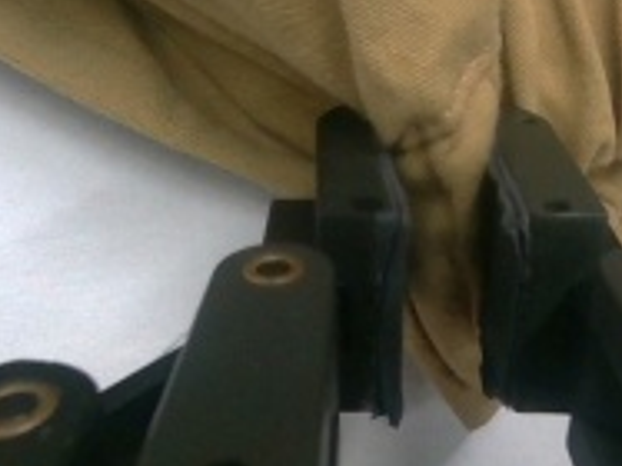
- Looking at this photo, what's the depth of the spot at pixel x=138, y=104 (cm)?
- About 9.8 cm
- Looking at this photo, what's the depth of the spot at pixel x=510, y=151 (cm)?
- About 8.4 cm
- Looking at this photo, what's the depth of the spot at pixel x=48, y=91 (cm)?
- About 10.7 cm
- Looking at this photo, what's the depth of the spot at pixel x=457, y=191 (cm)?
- About 8.5 cm
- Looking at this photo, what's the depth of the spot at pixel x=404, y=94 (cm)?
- About 8.0 cm
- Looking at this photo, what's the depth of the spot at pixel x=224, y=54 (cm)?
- About 9.8 cm
